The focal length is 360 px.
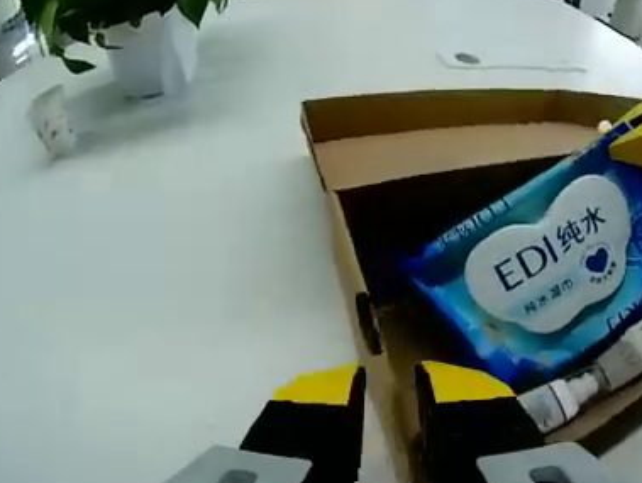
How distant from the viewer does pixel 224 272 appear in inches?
10.85

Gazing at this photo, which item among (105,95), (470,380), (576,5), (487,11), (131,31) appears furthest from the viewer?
(576,5)

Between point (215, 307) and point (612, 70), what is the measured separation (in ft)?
2.549

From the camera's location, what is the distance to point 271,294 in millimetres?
260

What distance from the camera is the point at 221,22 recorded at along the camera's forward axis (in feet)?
2.178

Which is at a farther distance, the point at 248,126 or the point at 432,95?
the point at 248,126

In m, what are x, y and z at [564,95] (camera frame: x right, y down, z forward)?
(0.273, -0.165, 0.315)

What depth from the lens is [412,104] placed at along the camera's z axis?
0.317m

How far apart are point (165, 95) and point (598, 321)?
56.4cm

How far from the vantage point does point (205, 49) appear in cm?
56.5

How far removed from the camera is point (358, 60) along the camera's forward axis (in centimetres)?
47.9

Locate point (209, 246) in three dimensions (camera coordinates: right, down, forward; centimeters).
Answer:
(-9.4, 0.5, 29.2)

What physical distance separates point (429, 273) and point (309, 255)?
11.1 centimetres

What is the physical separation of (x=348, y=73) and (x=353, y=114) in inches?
6.96

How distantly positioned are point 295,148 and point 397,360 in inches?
9.23

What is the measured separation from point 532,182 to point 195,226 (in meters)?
0.266

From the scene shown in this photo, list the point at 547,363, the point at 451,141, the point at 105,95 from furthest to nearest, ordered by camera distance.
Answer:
1. the point at 105,95
2. the point at 451,141
3. the point at 547,363

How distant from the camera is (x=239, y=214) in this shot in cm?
31.0

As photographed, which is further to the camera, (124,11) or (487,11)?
(487,11)

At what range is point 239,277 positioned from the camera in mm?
272

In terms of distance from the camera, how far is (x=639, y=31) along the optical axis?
2.593m

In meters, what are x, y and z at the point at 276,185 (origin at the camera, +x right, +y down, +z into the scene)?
(-0.041, -0.051, 0.328)

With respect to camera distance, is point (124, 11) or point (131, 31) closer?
point (124, 11)
